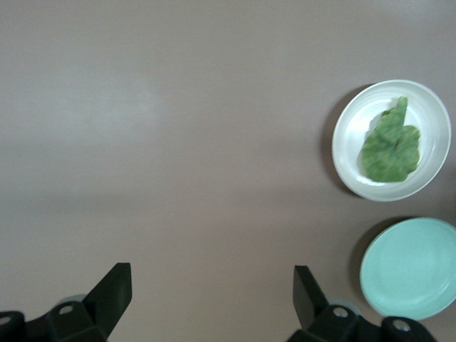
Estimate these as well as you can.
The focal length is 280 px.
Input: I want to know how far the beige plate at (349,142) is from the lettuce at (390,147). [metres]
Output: ~0.066 m
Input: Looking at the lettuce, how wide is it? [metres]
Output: Around 0.091 m across.
